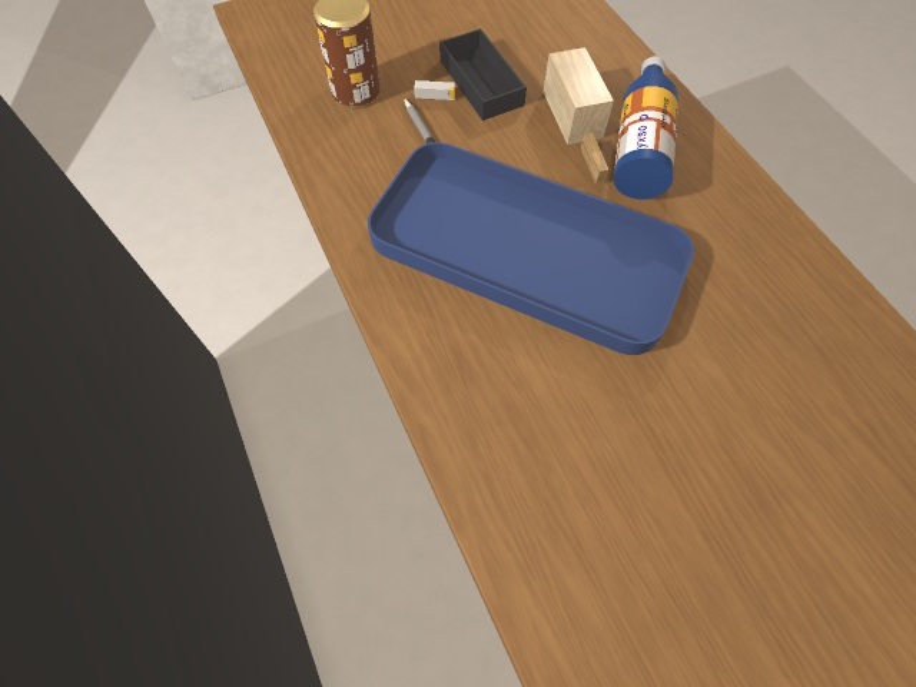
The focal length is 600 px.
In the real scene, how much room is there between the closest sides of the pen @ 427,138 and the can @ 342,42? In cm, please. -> 3 cm
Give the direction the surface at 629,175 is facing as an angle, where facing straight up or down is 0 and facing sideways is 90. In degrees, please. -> 90 degrees
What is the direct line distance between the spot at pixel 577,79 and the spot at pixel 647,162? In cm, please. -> 15 cm
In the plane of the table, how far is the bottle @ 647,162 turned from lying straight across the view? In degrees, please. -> 78 degrees
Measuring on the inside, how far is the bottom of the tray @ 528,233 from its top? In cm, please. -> 2 cm
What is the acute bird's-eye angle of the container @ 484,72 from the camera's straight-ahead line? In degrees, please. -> 26 degrees
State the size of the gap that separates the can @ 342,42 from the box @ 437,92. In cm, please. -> 5 cm
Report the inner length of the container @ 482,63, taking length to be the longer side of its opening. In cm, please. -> 13 cm
